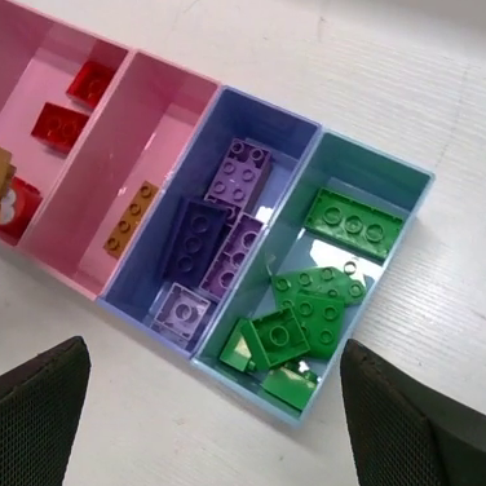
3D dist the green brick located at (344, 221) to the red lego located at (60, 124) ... 0.24 m
